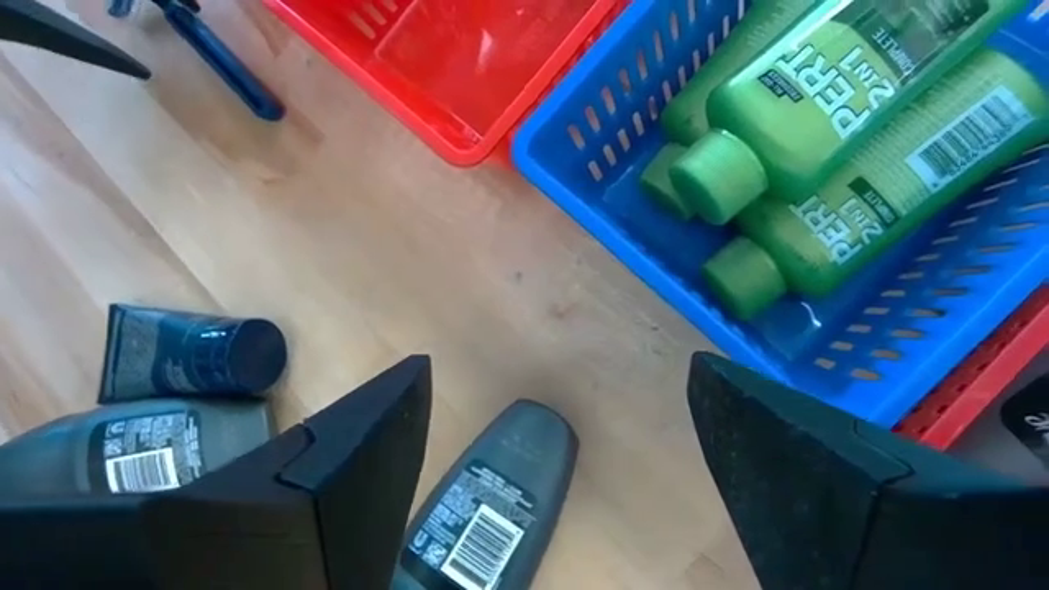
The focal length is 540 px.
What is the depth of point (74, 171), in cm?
26.8
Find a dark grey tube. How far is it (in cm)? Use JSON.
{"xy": [184, 354], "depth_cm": 20.6}
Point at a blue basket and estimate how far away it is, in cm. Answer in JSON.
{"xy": [656, 213], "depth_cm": 18.6}
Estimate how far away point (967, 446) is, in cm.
13.9
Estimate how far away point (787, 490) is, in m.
0.075
